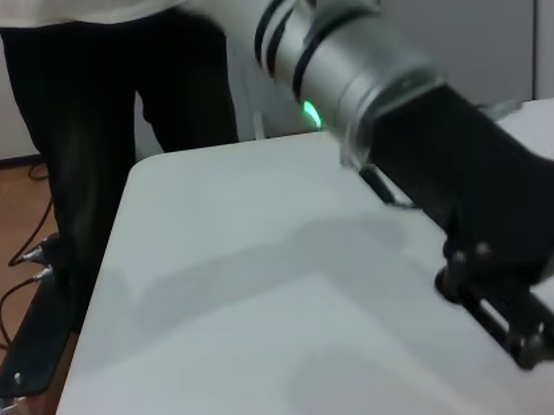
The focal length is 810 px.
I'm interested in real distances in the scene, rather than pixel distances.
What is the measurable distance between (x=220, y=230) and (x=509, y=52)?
171.1 centimetres

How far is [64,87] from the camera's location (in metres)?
1.309

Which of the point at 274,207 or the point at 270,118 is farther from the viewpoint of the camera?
the point at 270,118

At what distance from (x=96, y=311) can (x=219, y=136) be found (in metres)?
0.901

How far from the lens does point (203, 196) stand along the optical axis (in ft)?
2.301

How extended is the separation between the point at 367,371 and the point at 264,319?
8.6cm

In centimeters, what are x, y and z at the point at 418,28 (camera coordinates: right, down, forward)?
(36.9, -46.8, 215.9)

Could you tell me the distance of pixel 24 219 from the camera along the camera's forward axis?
2.282 metres

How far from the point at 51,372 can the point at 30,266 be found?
0.543m

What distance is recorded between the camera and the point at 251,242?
634mm

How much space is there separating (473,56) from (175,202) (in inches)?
65.17

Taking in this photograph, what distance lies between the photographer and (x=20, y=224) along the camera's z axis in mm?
2262

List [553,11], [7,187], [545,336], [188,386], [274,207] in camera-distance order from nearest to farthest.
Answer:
[545,336] < [188,386] < [274,207] < [553,11] < [7,187]

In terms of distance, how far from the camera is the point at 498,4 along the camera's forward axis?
2104 mm

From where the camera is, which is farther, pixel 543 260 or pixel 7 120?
pixel 7 120

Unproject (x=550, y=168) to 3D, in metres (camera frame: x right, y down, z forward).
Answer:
(0.112, -0.016, 0.341)

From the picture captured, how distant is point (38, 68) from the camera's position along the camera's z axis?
128.1cm

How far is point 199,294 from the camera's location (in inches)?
23.06

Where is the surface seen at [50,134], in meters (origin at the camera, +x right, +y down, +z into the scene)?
(-0.388, -0.126, 1.374)

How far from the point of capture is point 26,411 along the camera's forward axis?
1.557 m

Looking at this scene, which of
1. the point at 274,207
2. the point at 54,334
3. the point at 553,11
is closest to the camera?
the point at 274,207

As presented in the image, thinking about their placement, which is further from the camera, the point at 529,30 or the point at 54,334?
the point at 529,30

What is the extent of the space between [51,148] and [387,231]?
0.918 meters
